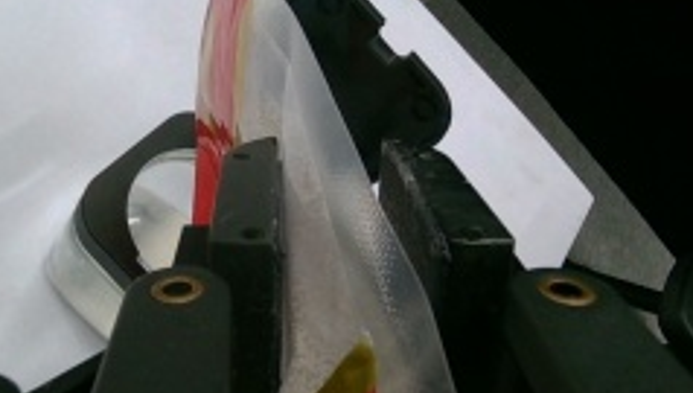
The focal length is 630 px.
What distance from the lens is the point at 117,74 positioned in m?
0.323

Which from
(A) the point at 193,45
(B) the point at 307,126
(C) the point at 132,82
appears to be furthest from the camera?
(A) the point at 193,45

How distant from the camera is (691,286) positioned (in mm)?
423

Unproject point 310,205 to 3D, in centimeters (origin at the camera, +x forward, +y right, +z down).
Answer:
(9.6, -0.6, 0.1)

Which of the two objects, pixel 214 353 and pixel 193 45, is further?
pixel 193 45

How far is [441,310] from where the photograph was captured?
0.084m

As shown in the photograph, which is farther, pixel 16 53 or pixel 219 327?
pixel 16 53

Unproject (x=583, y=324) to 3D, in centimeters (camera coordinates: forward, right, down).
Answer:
(7.3, 2.6, 1.4)

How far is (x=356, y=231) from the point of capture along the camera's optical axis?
0.090m

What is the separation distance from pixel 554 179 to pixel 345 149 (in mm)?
424

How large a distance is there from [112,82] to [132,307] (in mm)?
279

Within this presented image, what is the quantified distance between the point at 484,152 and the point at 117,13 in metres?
0.266

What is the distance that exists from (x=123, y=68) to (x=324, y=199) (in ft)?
0.880

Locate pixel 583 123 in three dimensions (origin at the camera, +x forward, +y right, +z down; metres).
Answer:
(1.287, 0.455, -0.143)

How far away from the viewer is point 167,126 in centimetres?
23.8

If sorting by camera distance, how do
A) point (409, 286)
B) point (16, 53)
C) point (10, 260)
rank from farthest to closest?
point (16, 53) → point (10, 260) → point (409, 286)

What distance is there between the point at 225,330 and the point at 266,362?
0.018 m

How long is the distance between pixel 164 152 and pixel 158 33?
14.1 centimetres

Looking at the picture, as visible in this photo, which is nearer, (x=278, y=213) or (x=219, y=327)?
(x=219, y=327)

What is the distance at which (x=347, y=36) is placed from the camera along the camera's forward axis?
0.694 ft

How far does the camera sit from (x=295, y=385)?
0.087m

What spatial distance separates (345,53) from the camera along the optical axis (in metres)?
0.215

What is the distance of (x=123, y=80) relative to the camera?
32.4cm
